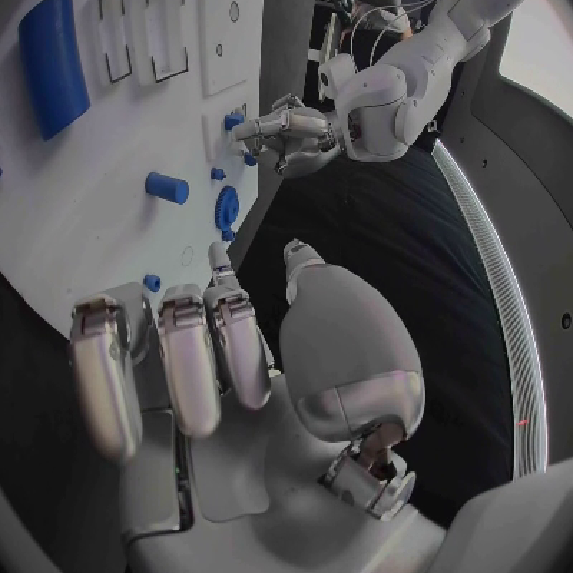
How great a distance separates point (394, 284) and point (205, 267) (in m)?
0.988

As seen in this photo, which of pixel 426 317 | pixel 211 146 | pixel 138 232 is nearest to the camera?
pixel 138 232

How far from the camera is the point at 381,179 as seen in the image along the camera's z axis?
58.94 inches

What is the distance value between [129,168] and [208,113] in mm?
115

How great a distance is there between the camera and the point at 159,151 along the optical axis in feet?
0.432

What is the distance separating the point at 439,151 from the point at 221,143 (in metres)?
3.531

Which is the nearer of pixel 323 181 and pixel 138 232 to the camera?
pixel 138 232

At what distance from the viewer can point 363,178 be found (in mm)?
1436

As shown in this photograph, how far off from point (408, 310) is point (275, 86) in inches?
39.30

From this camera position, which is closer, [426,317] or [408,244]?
[426,317]

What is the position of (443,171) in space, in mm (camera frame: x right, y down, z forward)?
(2326, -1292, 2056)

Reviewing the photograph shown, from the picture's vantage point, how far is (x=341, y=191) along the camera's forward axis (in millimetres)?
1275

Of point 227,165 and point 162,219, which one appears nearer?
point 162,219

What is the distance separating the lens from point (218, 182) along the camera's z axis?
255mm

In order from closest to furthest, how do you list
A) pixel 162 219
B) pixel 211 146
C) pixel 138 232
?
pixel 138 232 < pixel 162 219 < pixel 211 146

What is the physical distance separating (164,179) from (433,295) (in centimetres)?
130.8

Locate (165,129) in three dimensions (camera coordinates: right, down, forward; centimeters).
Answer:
(-11.1, -11.2, 12.9)

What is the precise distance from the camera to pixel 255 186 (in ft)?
1.350

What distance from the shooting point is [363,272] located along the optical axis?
95.9cm

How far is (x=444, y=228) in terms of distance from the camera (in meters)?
1.347

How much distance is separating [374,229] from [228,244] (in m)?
1.057

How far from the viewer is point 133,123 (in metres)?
0.096

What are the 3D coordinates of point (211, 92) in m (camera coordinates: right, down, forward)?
(-0.084, -0.172, 0.160)
